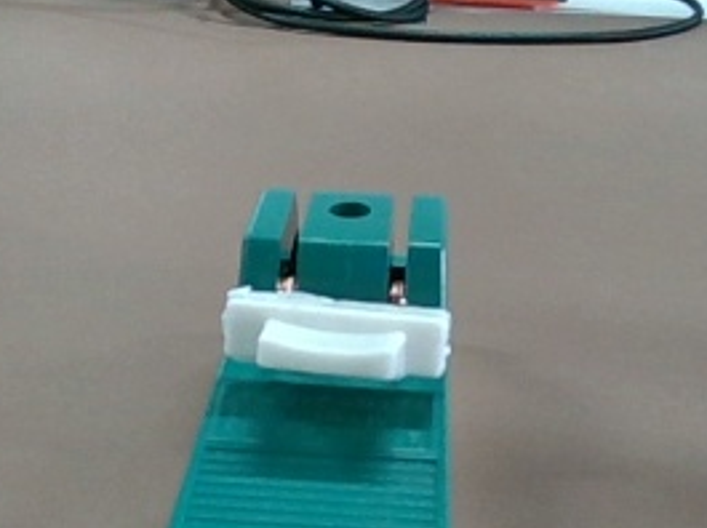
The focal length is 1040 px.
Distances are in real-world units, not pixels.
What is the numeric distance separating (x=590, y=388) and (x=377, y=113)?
0.735 ft

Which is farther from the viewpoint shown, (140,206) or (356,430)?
(140,206)

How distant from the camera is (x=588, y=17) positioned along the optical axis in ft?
2.042

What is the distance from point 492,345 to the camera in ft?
0.869

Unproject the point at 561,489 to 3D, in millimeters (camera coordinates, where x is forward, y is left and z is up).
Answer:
(209, -43, -47)

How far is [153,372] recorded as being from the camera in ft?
0.819

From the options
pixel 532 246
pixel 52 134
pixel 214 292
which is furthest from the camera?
pixel 52 134

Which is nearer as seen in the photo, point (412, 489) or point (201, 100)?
point (412, 489)

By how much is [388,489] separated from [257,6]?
1.551 feet

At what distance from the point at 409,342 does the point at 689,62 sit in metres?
0.406

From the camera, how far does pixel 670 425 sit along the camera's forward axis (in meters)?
0.232

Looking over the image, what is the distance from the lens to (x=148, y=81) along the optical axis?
482 millimetres

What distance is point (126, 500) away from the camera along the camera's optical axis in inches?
8.04

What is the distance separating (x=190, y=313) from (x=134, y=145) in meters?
0.141

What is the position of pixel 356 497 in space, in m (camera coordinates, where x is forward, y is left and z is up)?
(0.161, 0.000, -0.037)

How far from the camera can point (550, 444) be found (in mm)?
225

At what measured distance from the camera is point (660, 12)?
25.31 inches
